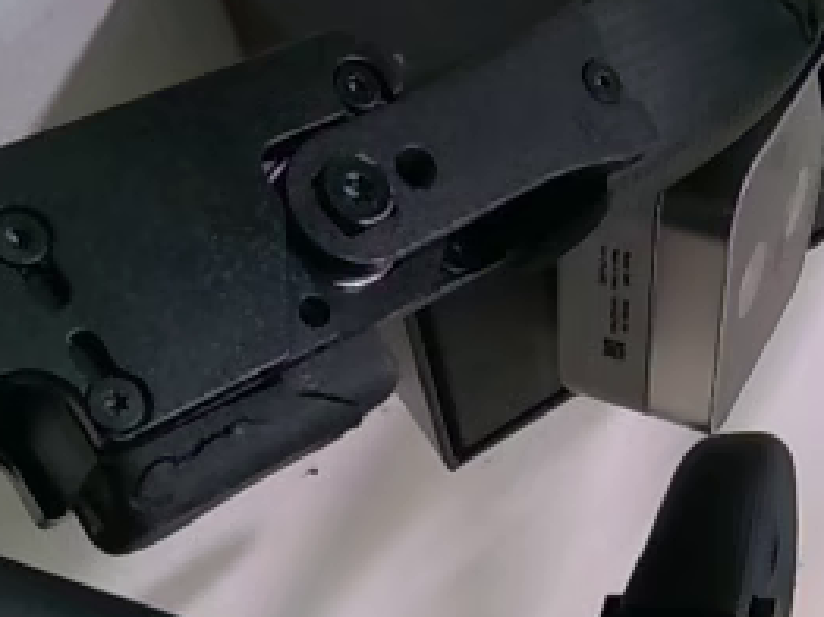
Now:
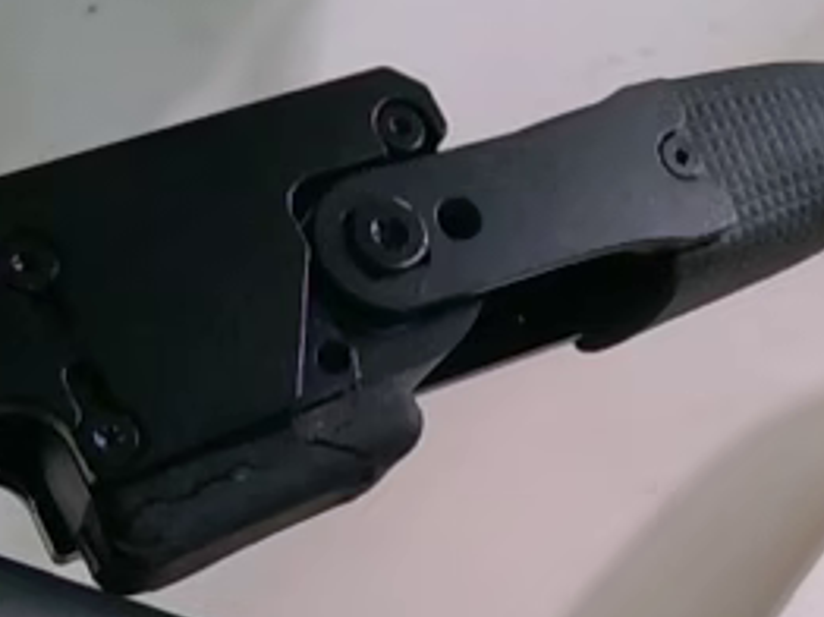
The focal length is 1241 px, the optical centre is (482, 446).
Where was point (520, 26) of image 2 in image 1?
out of view
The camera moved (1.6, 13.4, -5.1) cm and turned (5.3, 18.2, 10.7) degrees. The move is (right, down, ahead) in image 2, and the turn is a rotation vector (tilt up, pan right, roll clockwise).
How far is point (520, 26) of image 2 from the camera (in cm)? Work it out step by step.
Match in image 1: out of view, so can't triangulate
Depth by eye ≈ 53.0 cm
